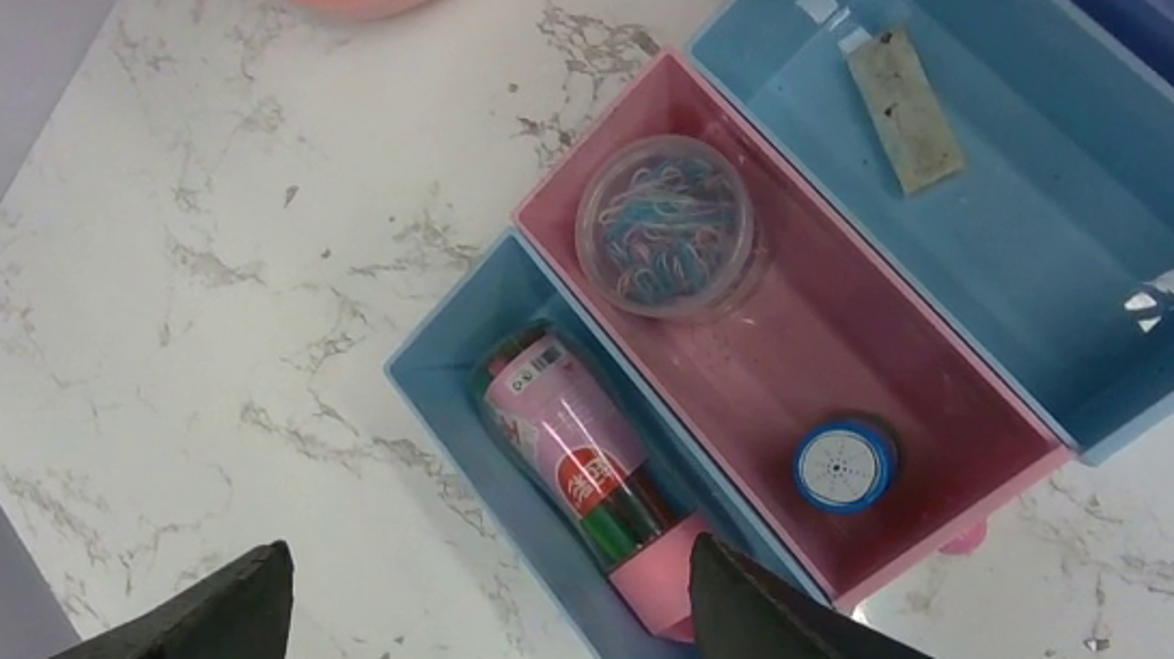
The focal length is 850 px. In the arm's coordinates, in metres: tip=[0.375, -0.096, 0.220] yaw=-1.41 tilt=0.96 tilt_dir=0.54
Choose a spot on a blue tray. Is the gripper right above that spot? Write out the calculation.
Blue tray: at (1041, 250)
Spot straight below the gripper: (739, 493)
Offset right in the image ≈ 0.101 m
Offset up in the image ≈ 0.083 m
Image right, in the arm's axes = (cos(yaw), sin(yaw)) = (cos(-1.41), sin(-1.41)) = (0.160, -0.987)
Image up, in the arm's axes = (-sin(yaw), cos(yaw)) = (0.987, 0.160)
Move = offset right × image right + offset up × image up = 0.101 × (0.160, -0.987) + 0.083 × (0.987, 0.160) = (0.098, -0.086) m
Goal = tip + move = (0.375, -0.096) + (0.098, -0.086) = (0.473, -0.182) m
Length of the move = √(0.098² + (-0.086)²) = 0.130 m
Lined up (within 0.02 m)? 0.130 ≥ 0.02, so no
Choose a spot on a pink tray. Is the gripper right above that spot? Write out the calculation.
Pink tray: at (832, 337)
Spot straight below the gripper: (739, 493)
Offset right in the image ≈ 0.035 m
Offset up in the image ≈ 0.058 m
Image right, in the arm's axes = (cos(yaw), sin(yaw)) = (cos(-1.41), sin(-1.41)) = (0.160, -0.987)
Image up, in the arm's axes = (-sin(yaw), cos(yaw)) = (0.987, 0.160)
Move = offset right × image right + offset up × image up = 0.035 × (0.160, -0.987) + 0.058 × (0.987, 0.160) = (0.063, -0.025) m
Goal = tip + move = (0.375, -0.096) + (0.063, -0.025) = (0.438, -0.121) m
Length of the move = √(0.063² + (-0.025)²) = 0.068 m
Lined up (within 0.02 m)? 0.068 ≥ 0.02, so no
